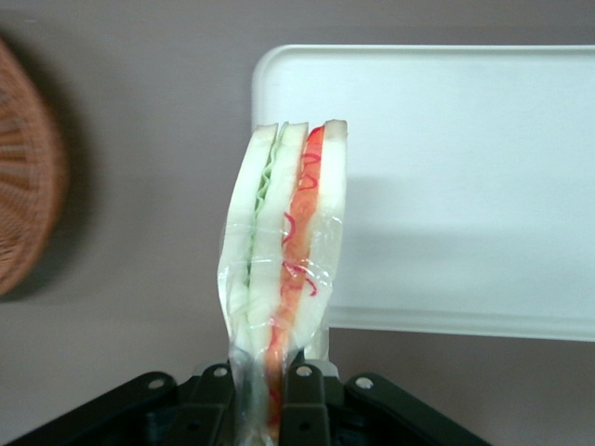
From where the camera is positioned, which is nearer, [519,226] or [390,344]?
[519,226]

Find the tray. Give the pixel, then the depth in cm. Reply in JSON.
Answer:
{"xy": [465, 186], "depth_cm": 33.5}

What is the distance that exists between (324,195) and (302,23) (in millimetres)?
244

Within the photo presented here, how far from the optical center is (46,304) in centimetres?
39.6

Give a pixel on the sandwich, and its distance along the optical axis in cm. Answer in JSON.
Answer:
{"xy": [289, 242], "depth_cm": 13.8}

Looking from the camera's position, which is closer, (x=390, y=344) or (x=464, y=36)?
(x=464, y=36)

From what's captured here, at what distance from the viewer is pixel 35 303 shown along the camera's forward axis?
15.62 inches

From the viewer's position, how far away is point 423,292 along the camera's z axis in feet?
1.173

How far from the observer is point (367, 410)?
0.327 feet

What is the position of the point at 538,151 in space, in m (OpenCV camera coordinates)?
(0.216, -0.069, 0.324)

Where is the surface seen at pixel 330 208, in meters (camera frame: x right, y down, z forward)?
(0.012, -0.008, 0.143)

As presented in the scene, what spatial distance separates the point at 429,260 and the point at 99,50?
37.4cm

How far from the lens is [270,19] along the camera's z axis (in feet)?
1.058

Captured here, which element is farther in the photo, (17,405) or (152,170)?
(17,405)

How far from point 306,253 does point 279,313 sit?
0.080ft

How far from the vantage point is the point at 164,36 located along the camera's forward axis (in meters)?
0.333

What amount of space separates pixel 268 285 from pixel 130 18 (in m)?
0.328

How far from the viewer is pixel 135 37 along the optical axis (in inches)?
13.18

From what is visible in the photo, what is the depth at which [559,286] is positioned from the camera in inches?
13.59
